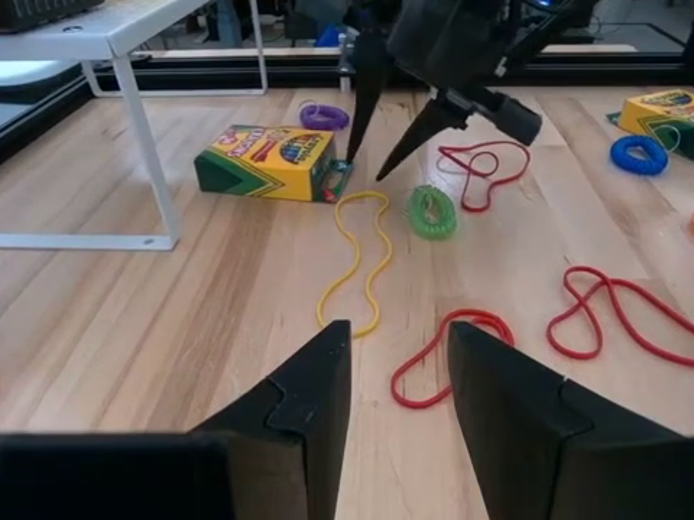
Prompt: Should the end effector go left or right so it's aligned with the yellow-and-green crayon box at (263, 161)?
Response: To center on the yellow-and-green crayon box at (263, 161), the arm must translate left.

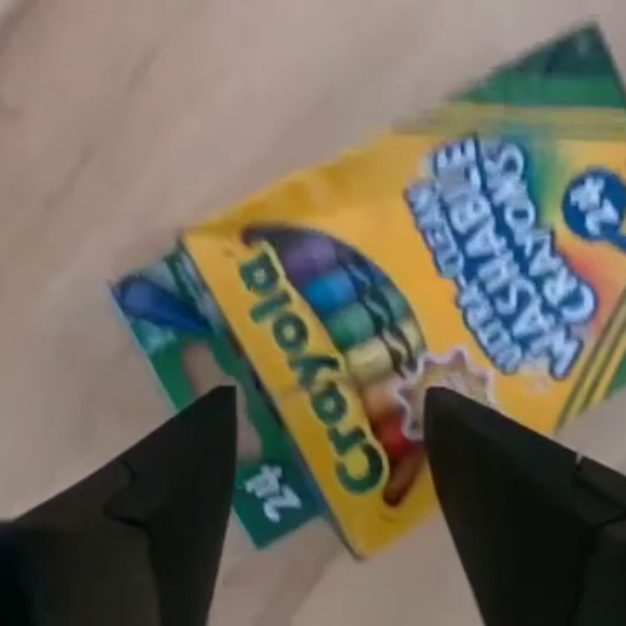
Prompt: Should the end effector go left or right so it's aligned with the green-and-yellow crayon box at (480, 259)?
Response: To center on the green-and-yellow crayon box at (480, 259), the arm must translate right.

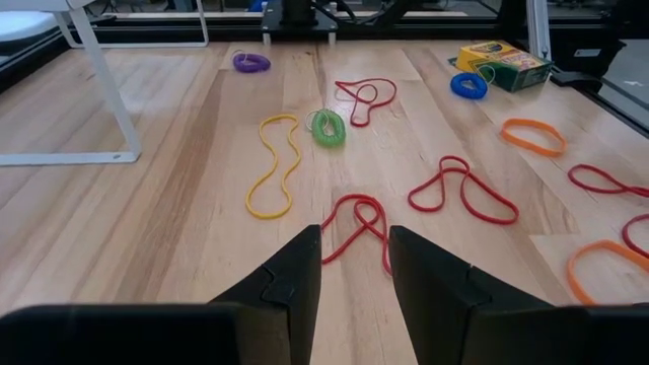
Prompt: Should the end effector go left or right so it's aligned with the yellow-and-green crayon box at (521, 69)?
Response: To center on the yellow-and-green crayon box at (521, 69), the arm must translate right.

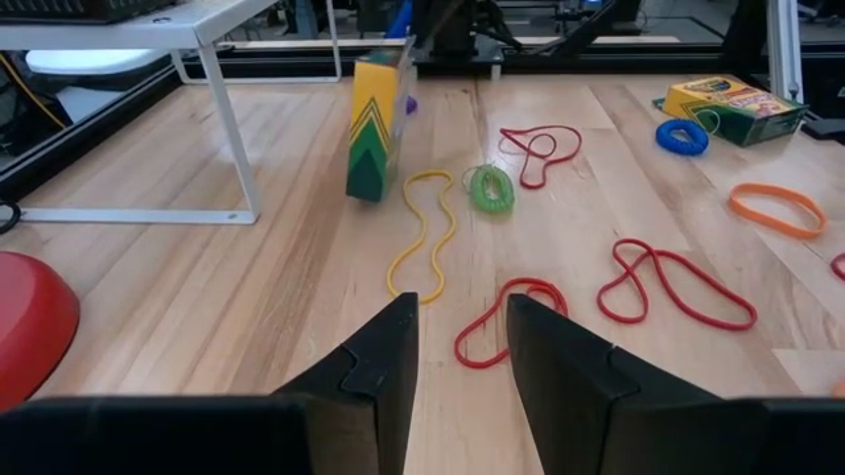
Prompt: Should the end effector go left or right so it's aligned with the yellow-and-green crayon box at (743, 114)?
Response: To center on the yellow-and-green crayon box at (743, 114), the arm must translate right.

